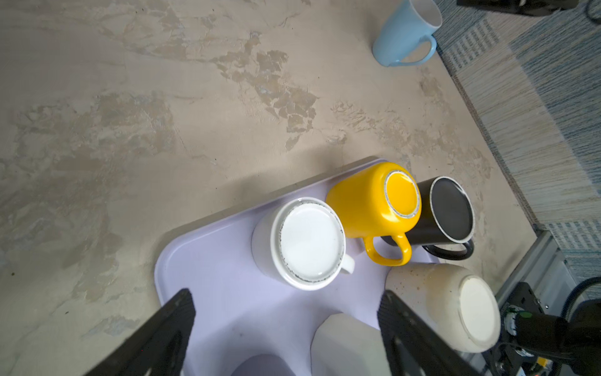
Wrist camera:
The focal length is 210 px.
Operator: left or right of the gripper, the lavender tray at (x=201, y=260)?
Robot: Left.
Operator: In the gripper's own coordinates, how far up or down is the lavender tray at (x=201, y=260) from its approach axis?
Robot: Down: 9.0 centimetres.
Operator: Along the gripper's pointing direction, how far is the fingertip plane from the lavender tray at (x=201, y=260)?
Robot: 11.2 centimetres.
